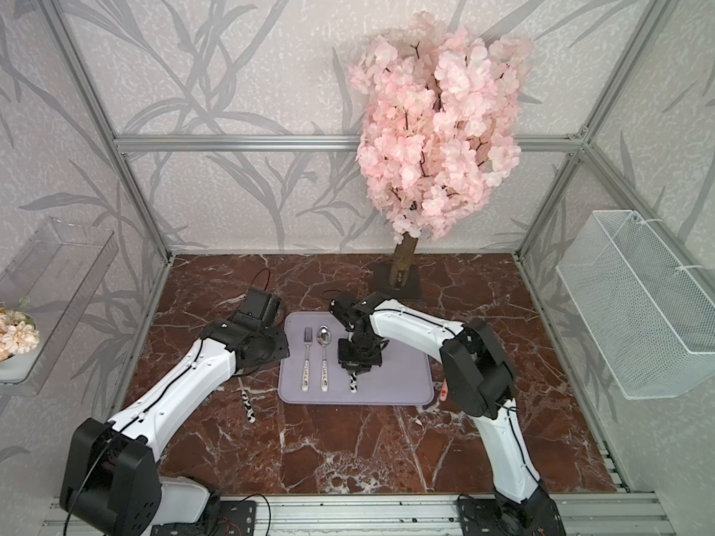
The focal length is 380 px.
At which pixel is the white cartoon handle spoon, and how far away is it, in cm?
(323, 333), 101.0 cm
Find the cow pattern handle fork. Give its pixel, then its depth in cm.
(251, 418), 87.3 cm
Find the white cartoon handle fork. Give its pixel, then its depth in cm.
(308, 334), 102.9 cm
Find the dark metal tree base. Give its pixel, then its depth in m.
(382, 274), 1.192 m
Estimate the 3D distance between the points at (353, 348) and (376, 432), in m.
0.206
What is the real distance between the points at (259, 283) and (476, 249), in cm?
73.7
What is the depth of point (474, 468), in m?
0.824
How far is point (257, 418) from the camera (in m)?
0.883
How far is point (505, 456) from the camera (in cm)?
60.9
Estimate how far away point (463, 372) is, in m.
0.554
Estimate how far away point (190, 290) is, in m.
1.146
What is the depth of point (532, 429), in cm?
87.5
